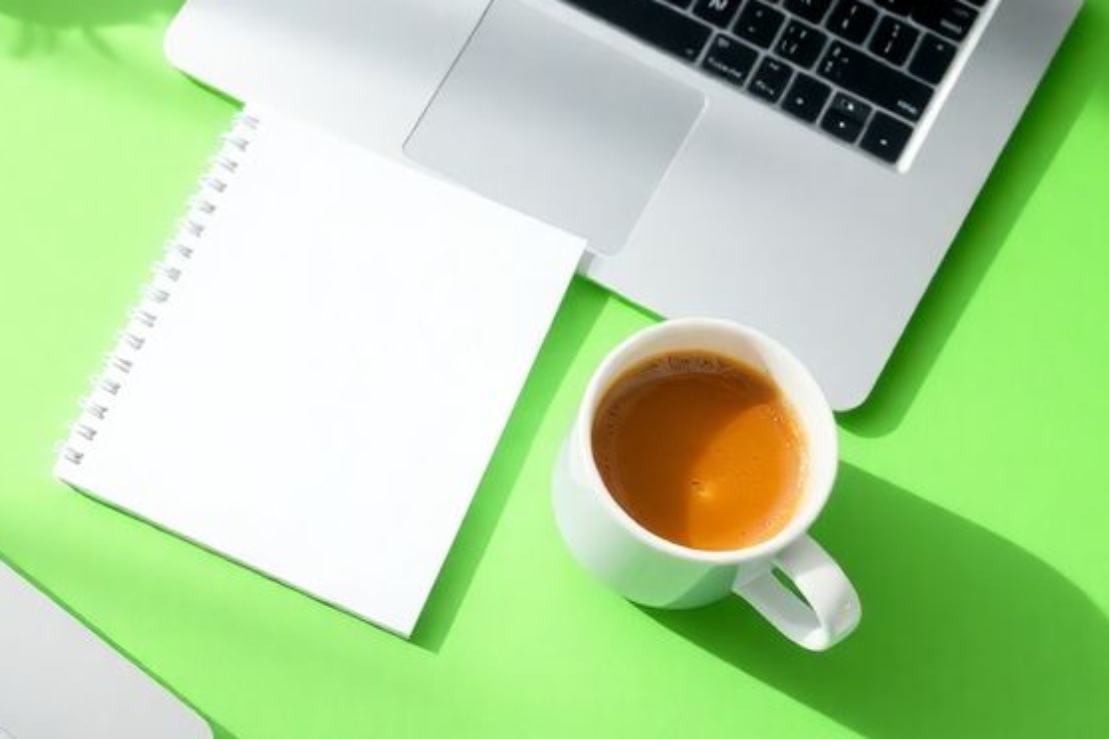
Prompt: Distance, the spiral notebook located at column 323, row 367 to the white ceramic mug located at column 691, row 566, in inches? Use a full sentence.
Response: Between the spiral notebook located at column 323, row 367 and the white ceramic mug located at column 691, row 566, the distance is 7.1 inches.

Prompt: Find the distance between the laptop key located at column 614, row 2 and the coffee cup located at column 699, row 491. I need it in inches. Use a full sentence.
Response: From the laptop key located at column 614, row 2 to the coffee cup located at column 699, row 491 it is 8.7 inches.

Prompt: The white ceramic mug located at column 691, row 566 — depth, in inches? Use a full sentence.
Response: The depth at the white ceramic mug located at column 691, row 566 is 43.0 inches.

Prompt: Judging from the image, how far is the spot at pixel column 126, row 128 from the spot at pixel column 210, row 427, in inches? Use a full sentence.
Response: In the real scene, the spot at pixel column 126, row 128 and the spot at pixel column 210, row 427 are separated by 5.5 inches, point to point.

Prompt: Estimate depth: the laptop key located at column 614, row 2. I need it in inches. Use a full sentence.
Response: The z-distance from the camera to the laptop key located at column 614, row 2 is 48.4 inches.

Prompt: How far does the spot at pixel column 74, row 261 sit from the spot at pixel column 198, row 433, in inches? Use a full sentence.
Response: From the spot at pixel column 198, row 433 to the spot at pixel column 74, row 261 it is 3.7 inches.

